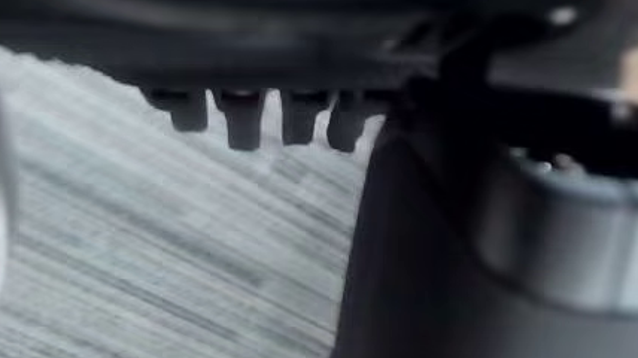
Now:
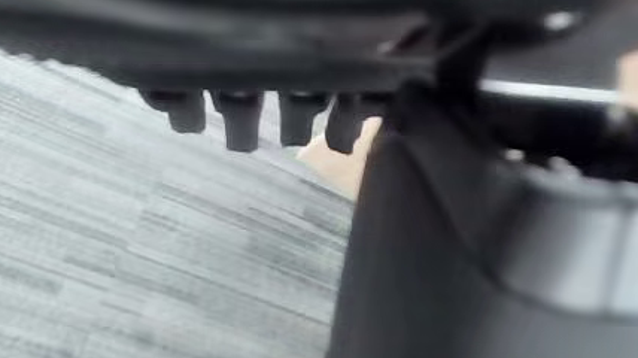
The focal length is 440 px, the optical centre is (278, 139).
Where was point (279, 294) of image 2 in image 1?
hidden
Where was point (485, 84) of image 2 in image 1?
moved
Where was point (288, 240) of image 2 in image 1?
hidden
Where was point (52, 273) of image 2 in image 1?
hidden
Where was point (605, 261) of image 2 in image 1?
moved
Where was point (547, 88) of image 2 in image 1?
moved
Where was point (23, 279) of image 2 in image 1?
hidden
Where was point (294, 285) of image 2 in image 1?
hidden
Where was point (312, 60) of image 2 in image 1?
on the gripper
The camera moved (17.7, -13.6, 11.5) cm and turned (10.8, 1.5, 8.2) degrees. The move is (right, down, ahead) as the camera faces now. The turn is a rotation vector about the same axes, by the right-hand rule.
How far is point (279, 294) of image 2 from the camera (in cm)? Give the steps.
Match in image 1: hidden, so can't triangulate
Estimated depth ≈ 57.4 cm
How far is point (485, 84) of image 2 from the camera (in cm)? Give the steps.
Match in image 1: it moved, so can't triangulate
Estimated depth ≈ 5.5 cm
